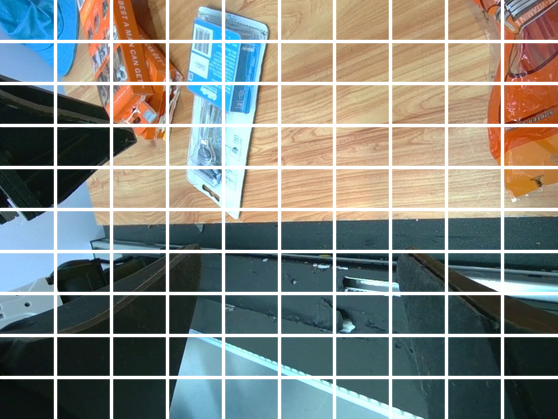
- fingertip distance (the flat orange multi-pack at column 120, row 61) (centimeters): 38.4
